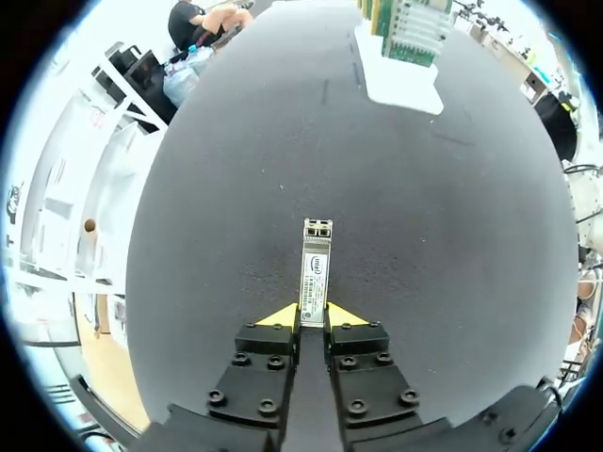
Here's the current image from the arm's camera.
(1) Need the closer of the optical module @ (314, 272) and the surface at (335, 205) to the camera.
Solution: The optical module @ (314, 272)
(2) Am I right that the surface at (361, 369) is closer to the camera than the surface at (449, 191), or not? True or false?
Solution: True
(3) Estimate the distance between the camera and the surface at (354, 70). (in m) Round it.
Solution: 0.17m
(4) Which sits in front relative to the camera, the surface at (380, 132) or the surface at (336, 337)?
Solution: The surface at (336, 337)
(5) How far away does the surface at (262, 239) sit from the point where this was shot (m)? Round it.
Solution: 0.13m
